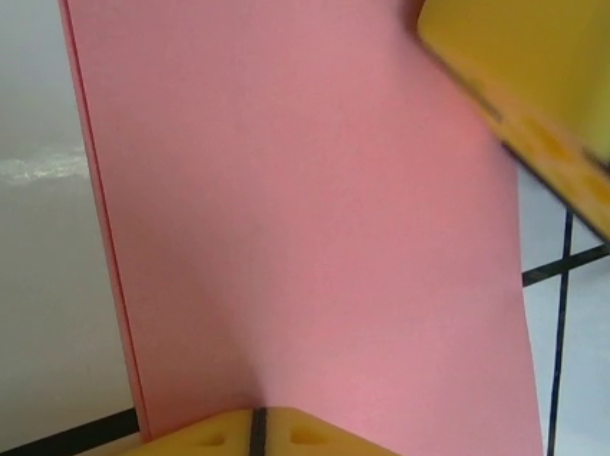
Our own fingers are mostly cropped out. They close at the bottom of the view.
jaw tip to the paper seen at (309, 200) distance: 4 cm
